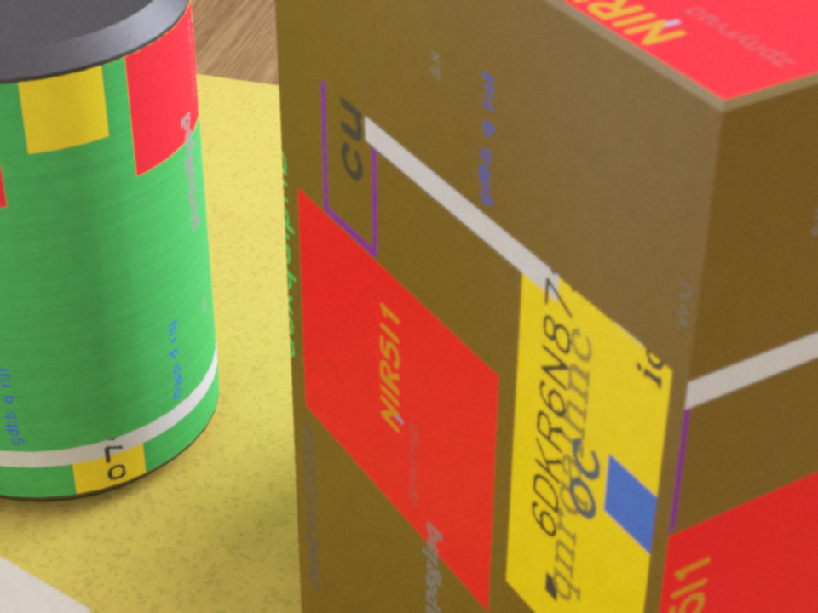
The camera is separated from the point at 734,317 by 17.9 centimetres.
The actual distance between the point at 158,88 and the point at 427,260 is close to 11.7 centimetres.
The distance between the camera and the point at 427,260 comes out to 22.8 centimetres.
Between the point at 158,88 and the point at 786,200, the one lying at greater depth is the point at 158,88.
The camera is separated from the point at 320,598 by 30.7 centimetres.
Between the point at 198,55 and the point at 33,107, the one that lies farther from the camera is the point at 198,55.
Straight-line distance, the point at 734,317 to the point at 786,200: 1.4 centimetres.
